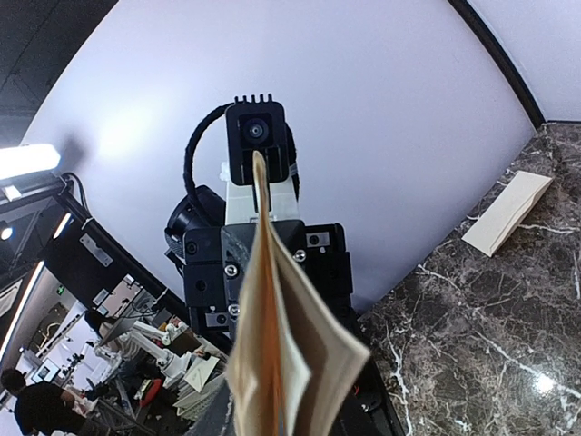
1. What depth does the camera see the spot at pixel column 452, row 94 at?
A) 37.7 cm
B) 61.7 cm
B) 61.7 cm
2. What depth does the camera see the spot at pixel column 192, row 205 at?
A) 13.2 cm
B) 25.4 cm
B) 25.4 cm
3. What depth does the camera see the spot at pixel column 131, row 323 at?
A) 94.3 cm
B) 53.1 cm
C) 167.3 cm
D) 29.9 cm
A) 94.3 cm
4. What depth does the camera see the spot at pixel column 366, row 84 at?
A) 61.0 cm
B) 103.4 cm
A) 61.0 cm
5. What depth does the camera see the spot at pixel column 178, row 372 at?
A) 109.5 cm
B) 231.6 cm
A) 109.5 cm
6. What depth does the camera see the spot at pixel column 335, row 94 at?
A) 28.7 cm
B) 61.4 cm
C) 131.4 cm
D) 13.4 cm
B) 61.4 cm
